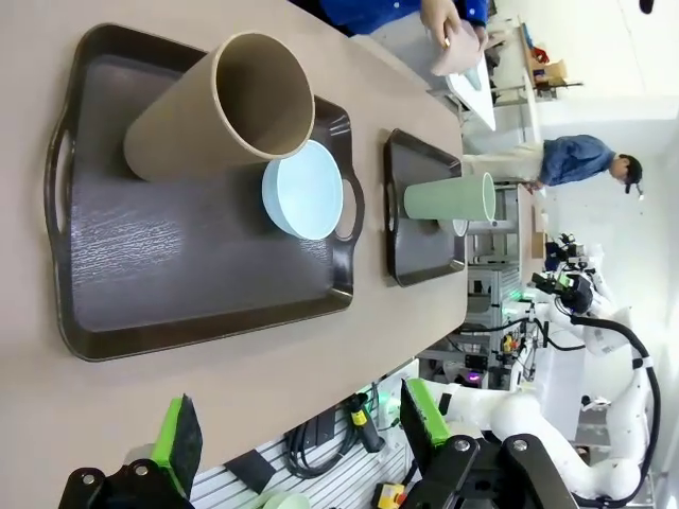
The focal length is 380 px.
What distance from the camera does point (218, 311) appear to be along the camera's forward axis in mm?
388

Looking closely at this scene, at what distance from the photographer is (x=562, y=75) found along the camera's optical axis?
10.154ft

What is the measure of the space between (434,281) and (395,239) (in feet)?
0.871

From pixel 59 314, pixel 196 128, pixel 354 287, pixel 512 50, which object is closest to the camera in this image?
pixel 196 128

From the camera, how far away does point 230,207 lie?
397 millimetres

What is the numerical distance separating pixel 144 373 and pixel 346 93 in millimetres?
489

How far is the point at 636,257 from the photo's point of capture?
3508mm

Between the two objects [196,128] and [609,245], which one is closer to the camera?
[196,128]

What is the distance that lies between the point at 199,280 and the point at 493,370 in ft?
7.959

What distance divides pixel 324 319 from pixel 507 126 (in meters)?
3.545

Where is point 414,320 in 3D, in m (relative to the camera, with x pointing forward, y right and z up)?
(0.773, 0.170, -0.118)

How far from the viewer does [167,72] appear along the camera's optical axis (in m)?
0.322

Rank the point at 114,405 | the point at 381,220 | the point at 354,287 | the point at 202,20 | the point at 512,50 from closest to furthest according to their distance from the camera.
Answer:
the point at 114,405, the point at 202,20, the point at 354,287, the point at 381,220, the point at 512,50

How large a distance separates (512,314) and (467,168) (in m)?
1.053

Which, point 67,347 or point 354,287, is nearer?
point 67,347

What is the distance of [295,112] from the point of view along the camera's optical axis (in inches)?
10.28

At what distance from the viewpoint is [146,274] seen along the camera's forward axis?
1.054 ft

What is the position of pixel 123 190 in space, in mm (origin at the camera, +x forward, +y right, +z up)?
(298, -181, 63)

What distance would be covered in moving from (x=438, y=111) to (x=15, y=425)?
0.995 m

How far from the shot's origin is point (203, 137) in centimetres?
21.5

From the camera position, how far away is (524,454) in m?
0.086

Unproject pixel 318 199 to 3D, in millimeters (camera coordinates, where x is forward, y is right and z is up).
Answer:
(433, -14, 72)

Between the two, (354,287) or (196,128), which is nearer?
(196,128)
